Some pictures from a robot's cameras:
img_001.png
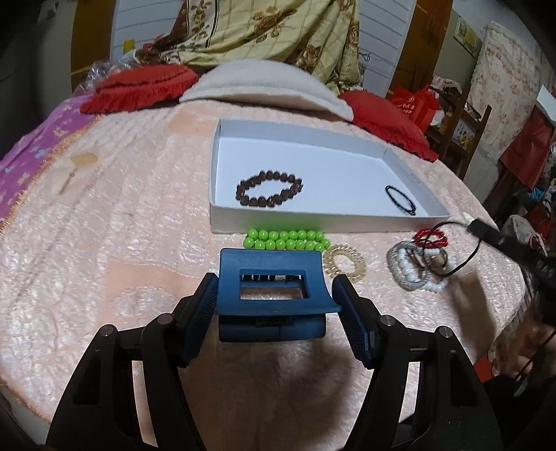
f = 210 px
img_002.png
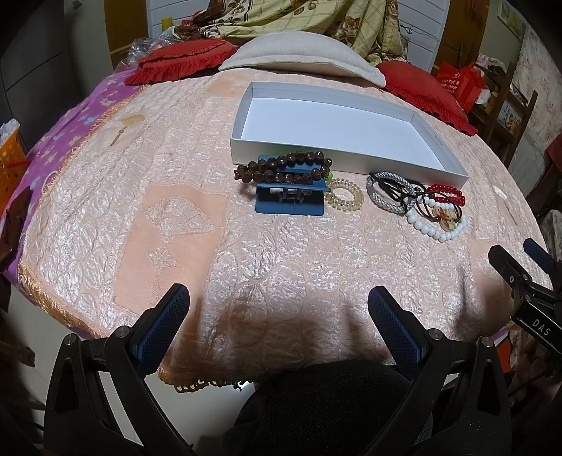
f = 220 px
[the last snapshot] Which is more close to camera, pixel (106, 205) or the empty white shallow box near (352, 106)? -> pixel (106, 205)
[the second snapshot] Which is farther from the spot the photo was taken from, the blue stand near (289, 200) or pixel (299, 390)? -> the blue stand near (289, 200)
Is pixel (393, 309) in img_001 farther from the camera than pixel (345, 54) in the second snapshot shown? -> no
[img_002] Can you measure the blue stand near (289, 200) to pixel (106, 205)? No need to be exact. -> roughly 20 centimetres
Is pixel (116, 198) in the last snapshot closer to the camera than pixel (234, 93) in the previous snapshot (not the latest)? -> yes
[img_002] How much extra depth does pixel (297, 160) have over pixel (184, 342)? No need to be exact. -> roughly 7 centimetres
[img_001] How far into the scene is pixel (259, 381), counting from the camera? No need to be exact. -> roughly 11 centimetres
